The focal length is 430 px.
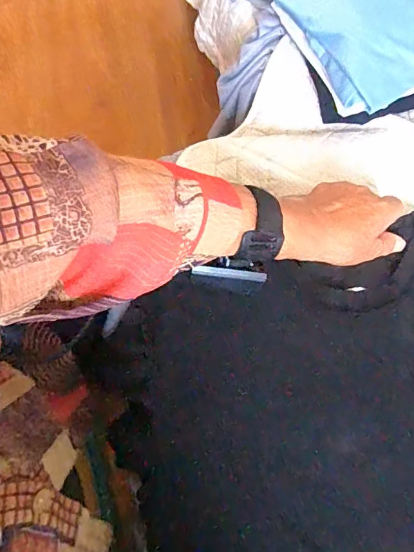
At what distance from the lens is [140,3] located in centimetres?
120.6

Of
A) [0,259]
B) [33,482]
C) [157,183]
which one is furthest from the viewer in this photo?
[33,482]

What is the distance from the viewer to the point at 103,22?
1.220 meters

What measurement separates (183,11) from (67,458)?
1.123m

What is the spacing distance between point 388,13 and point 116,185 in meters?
0.412

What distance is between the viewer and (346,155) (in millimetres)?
478

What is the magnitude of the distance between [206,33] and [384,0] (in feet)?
1.249

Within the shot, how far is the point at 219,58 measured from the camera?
72.4 centimetres

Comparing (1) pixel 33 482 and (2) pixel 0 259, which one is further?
(1) pixel 33 482

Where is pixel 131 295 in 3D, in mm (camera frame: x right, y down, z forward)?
(-48, 11, 278)

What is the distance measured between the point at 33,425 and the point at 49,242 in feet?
0.623

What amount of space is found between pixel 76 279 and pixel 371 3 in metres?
0.446

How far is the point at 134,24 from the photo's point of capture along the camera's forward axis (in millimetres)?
1201

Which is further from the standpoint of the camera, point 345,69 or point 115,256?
point 345,69

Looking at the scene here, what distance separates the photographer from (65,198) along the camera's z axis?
0.224 metres

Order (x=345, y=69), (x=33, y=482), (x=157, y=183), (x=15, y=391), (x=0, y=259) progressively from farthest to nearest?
(x=345, y=69)
(x=15, y=391)
(x=33, y=482)
(x=157, y=183)
(x=0, y=259)

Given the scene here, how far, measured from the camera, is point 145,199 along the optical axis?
0.833ft

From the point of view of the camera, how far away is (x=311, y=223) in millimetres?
350

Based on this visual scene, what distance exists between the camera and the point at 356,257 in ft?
1.245

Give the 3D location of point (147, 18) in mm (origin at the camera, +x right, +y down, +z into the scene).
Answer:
(-174, -754, 1182)

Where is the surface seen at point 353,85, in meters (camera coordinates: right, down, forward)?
(0.162, -0.212, 0.446)

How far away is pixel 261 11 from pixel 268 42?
2.67 inches
